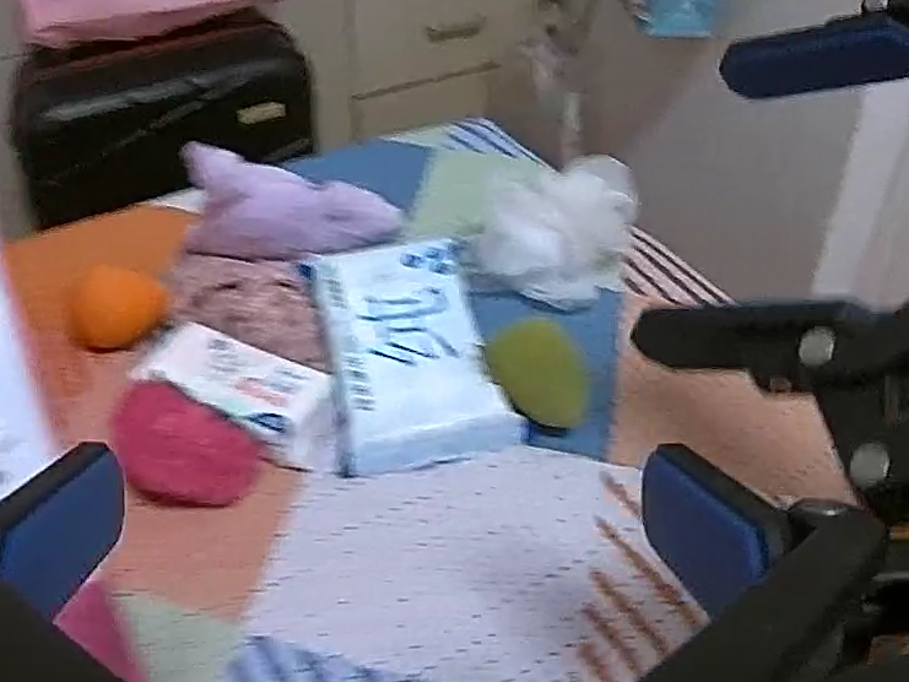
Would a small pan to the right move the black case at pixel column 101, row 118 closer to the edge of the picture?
yes

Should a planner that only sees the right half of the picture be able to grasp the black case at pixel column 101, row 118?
no

